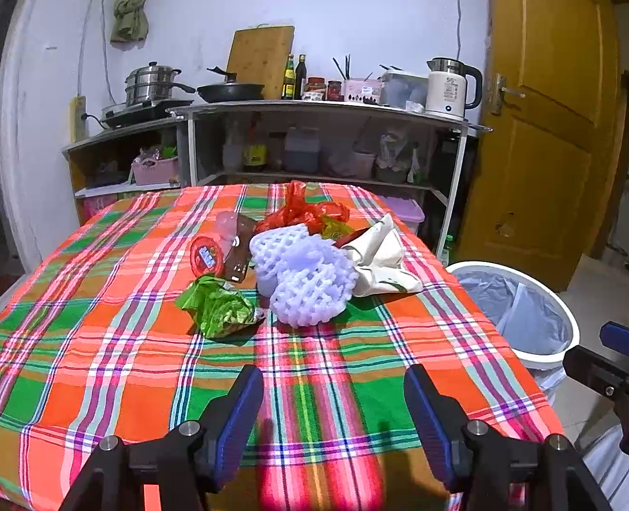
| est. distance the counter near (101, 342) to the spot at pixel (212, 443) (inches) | 8 |
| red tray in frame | N |
